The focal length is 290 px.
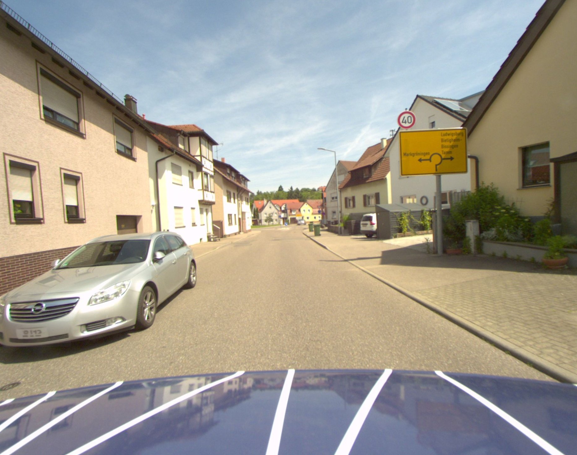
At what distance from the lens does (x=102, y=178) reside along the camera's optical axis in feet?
34.2

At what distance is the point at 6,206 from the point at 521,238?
12973mm

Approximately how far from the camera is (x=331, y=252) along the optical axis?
14.0 m

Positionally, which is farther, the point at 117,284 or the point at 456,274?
the point at 456,274

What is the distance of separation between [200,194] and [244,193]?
66.2 feet

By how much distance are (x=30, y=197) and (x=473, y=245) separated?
12489 millimetres

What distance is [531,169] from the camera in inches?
348

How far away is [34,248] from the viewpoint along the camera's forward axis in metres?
7.17

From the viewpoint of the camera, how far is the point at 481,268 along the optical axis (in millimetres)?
7620

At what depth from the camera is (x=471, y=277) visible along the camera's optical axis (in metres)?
6.78

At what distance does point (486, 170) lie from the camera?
9.70 metres

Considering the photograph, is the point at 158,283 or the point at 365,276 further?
the point at 365,276

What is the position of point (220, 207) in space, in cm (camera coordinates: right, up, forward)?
(-740, 221, 3137)

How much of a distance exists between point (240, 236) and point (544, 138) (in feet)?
90.9

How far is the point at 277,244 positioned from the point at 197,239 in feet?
21.8

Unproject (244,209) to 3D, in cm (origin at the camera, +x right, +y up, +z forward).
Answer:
(-662, 270, 4301)

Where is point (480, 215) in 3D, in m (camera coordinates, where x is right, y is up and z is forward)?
(6.02, 0.38, 8.93)

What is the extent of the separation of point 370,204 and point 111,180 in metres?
25.5

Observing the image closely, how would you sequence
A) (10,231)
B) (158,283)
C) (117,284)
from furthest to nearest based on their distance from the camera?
1. (10,231)
2. (158,283)
3. (117,284)

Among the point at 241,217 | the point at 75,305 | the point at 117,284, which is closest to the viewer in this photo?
the point at 75,305

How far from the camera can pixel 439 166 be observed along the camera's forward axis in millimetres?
9361

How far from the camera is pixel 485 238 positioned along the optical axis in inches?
347

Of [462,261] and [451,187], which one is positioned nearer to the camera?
[462,261]
